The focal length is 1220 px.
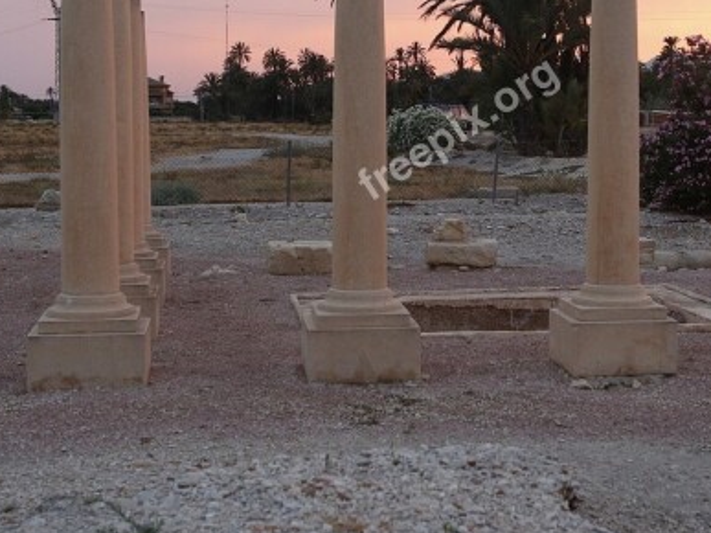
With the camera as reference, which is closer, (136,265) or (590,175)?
(590,175)

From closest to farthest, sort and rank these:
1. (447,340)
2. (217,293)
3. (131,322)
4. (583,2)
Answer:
(131,322)
(447,340)
(217,293)
(583,2)

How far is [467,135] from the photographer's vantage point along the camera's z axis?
45.2 m

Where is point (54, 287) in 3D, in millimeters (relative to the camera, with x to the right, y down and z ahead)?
(-3363, 222, 14316)

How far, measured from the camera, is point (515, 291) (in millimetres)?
13761

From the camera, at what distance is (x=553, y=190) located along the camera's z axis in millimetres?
26446

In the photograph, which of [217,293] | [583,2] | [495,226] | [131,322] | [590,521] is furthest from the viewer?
[583,2]

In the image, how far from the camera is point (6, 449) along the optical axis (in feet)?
24.8

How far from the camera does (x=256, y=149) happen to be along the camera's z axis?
2051 inches

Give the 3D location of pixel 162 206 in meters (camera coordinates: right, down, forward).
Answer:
(-3.62, -1.15, 23.71)

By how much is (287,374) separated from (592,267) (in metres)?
2.54

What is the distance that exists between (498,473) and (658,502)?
861mm

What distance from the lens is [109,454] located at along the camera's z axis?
24.0ft

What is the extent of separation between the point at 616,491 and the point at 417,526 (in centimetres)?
139

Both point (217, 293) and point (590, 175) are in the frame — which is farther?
point (217, 293)

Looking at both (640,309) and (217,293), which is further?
(217,293)

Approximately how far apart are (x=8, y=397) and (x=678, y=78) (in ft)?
55.7

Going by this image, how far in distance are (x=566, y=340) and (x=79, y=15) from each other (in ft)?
14.5

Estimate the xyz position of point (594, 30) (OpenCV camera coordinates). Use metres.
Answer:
(1.89, -1.87, 9.46)

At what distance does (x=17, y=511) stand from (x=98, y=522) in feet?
1.86

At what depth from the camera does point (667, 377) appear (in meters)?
9.38

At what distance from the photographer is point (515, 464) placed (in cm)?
659

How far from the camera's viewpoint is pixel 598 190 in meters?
9.66
